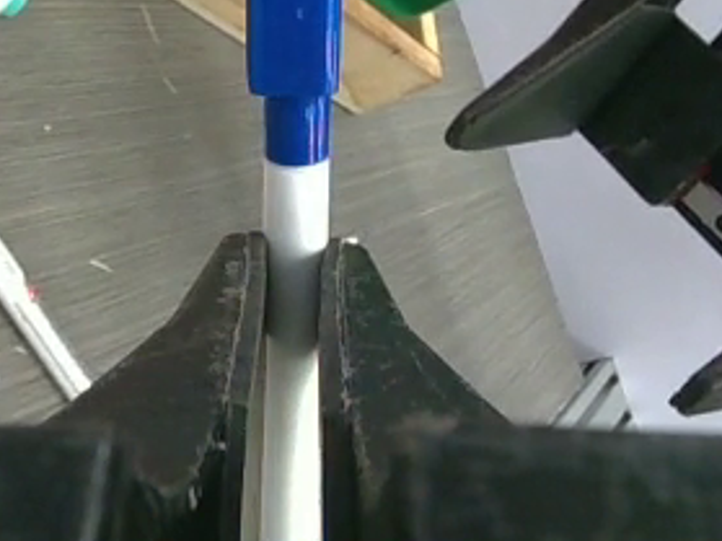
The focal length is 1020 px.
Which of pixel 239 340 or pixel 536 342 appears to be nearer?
pixel 239 340

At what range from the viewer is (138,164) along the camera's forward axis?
377 millimetres

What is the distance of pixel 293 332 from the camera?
0.135m

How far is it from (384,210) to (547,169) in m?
0.267

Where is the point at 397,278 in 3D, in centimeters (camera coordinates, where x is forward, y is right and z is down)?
(53.8, 1.8, 0.3)

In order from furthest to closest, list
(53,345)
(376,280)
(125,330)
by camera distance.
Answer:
(125,330) → (53,345) → (376,280)

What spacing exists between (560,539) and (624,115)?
31.1 cm

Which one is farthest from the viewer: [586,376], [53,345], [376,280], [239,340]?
[586,376]

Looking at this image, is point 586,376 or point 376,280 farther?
point 586,376

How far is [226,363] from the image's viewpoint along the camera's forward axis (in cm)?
9.7

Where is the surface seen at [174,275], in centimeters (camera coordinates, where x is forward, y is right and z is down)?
(38.0, -7.0, 0.2)

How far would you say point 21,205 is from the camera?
32.1 cm

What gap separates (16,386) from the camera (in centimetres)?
30.3

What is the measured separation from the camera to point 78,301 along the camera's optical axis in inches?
13.16

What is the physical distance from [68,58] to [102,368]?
11.3 centimetres

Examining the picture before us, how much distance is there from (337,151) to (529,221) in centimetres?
26.5

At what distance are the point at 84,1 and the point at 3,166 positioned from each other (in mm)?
88

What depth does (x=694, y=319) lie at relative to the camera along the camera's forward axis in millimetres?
774

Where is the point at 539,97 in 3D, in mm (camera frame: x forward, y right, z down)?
(295, 52, -51)

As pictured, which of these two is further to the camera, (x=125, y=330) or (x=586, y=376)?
(x=586, y=376)

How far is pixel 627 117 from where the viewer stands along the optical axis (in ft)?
1.078

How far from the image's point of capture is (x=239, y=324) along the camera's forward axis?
108 millimetres

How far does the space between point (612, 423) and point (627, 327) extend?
77 mm
